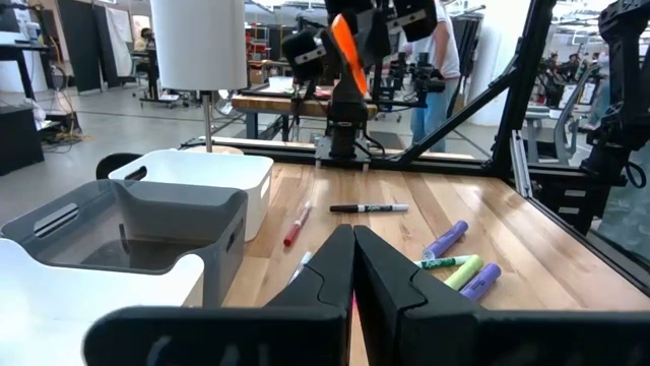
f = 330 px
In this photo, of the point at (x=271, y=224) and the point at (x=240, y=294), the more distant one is the point at (x=271, y=224).
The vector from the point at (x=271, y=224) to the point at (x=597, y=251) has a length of 47.7 centimeters.
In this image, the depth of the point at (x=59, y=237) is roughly 34.7 centimeters.
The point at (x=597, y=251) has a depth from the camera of 47.0 centimeters.
